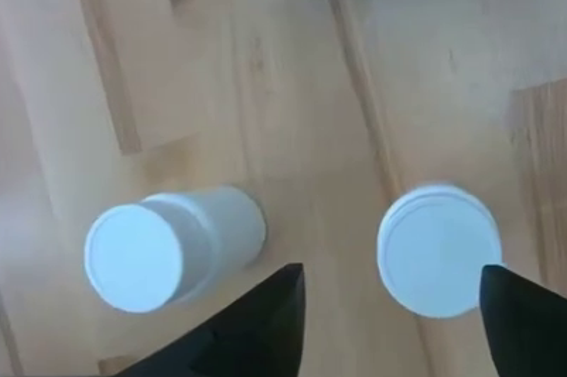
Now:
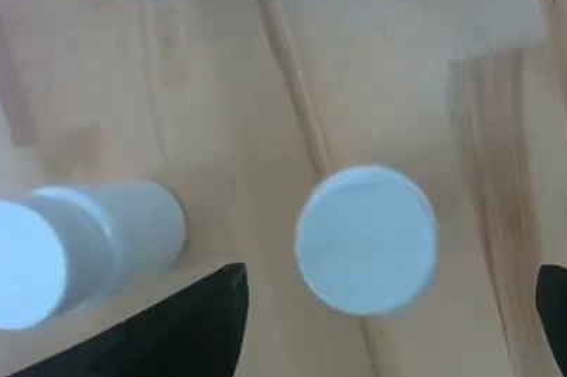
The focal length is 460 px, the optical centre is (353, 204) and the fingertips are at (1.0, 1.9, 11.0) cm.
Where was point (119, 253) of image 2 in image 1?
[216, 251]
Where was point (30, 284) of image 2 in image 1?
[151, 275]
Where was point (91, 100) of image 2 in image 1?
[187, 115]
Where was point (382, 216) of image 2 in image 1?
[454, 232]
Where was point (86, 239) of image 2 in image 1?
[195, 239]
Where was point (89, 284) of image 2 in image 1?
[195, 278]
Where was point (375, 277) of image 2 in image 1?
[446, 285]
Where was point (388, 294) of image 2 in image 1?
[455, 301]
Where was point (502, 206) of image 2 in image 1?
[558, 224]
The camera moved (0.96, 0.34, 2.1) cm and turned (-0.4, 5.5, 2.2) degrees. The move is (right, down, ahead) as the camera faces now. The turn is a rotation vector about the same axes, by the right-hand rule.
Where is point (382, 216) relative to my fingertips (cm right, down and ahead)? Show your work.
In image 1: (454, 232)
Lens distortion: small
With the camera's turn undone = (454, 232) rotated by (0.4, -5.5, -2.2) degrees = (409, 225)
Disparity in x = 409 − 382 = 27 px
Pixels from centre = 409 − 353 = 56 px
Depth = (focal length × move right − pixels from centre × move ahead) ÷ disparity = (460 × 0.96 − 56 × 2.1) ÷ 27 = (441.6 − 117.6) ÷ 27 = 324 ÷ 27 = 12.0 cm
Right of the camera = (x − centre x) × depth ÷ focal length = (382 − 353) × 12.0 ÷ 460 = 0.8 cm
Down from the camera = (y − centre y) × depth ÷ focal length = (216 − 204) × 12.0 ÷ 460 = 0.3 cm
Offset = (right, down, depth) − fingertips = (0.8, 0.3, 12.0) − (1.0, 1.9, 11.0) = (-0.2, -1.6, 1.0) cm
If I closed now, would that point be between the fingertips? no
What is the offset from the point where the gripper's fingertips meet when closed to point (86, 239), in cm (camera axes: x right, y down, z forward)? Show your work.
In image 1: (195, 239)
Lens distortion: small
With the camera's turn undone = (195, 239) rotated by (0.4, -5.5, -2.2) degrees = (145, 244)
Disparity in x = 145 − 86 = 59 px
Pixels from centre = 145 − 353 = -208 px
Depth = (focal length × move right − pixels from centre × move ahead) ÷ disparity = (460 × 0.96 − (-208) × 2.1) ÷ 59 = (441.6 − (-436.8)) ÷ 59 = 878.4 ÷ 59 = 14.9 cm
Right of the camera = (x − centre x) × depth ÷ focal length = (86 − 353) × 14.9 ÷ 460 = -8.6 cm
Down from the camera = (y − centre y) × depth ÷ focal length = (239 − 204) × 14.9 ÷ 460 = 1.1 cm
Offset = (right, down, depth) − fingertips = (-8.6, 1.1, 14.9) − (1.0, 1.9, 11.0) = (-9.6, -0.8, 3.9) cm
If I closed now, would that point be between the fingertips? no
